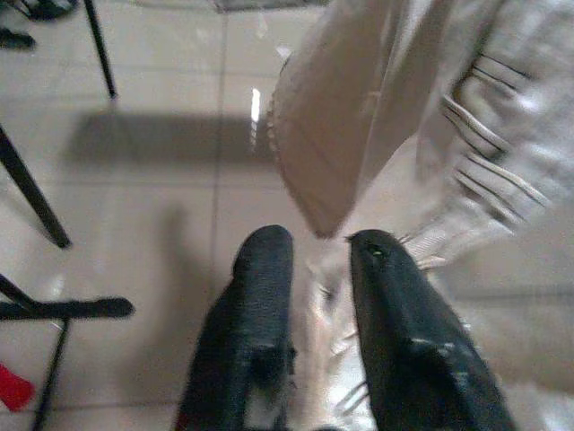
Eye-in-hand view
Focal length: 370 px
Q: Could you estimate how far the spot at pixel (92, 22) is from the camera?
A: 924 millimeters
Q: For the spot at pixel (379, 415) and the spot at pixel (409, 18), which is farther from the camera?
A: the spot at pixel (409, 18)
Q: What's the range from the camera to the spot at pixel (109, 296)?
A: 814 millimeters
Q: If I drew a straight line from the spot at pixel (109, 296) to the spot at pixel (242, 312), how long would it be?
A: 866 millimeters
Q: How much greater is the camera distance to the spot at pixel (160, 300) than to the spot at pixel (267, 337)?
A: 756 millimeters
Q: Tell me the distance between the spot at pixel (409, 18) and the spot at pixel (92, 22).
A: 1007 millimeters
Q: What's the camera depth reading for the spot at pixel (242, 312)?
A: 62 millimeters
